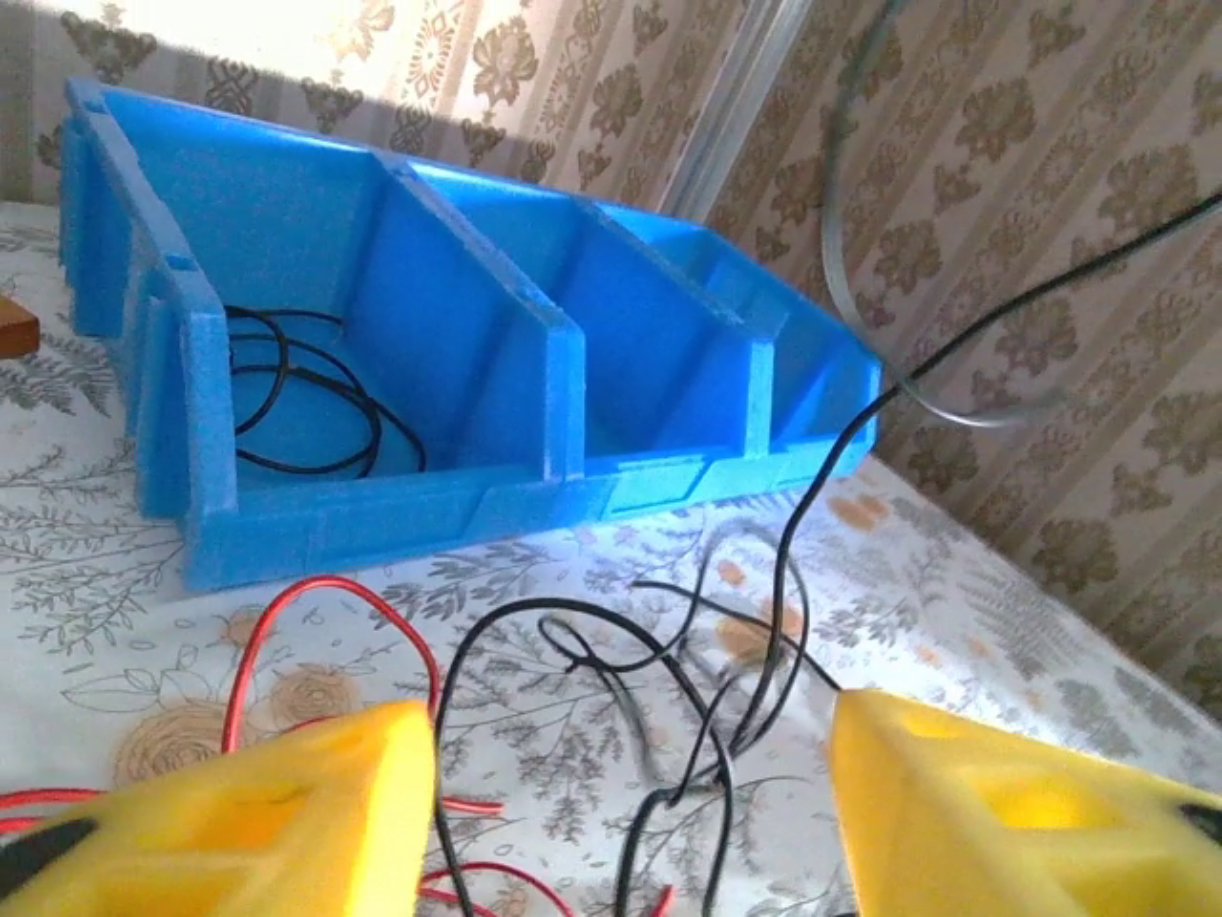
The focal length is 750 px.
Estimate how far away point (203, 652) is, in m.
0.259
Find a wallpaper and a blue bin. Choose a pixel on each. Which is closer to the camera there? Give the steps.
Wallpaper: at (1028, 134), depth ≈ 63.8 cm
Blue bin: at (558, 411), depth ≈ 33.1 cm
Depths: 33.1 < 63.8
Answer: blue bin
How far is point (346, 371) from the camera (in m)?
0.417
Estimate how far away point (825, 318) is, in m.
0.563
